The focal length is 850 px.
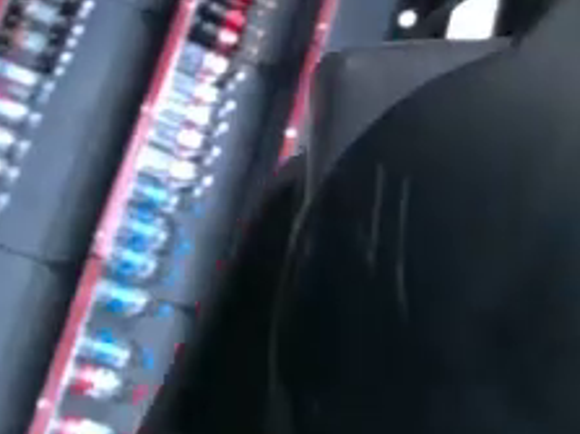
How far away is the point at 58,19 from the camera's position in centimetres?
187.9

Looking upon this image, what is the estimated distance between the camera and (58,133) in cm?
187.1

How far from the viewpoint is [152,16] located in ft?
6.665

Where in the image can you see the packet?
(152, 235)

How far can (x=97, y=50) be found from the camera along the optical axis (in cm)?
193.6

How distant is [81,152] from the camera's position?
1.905m
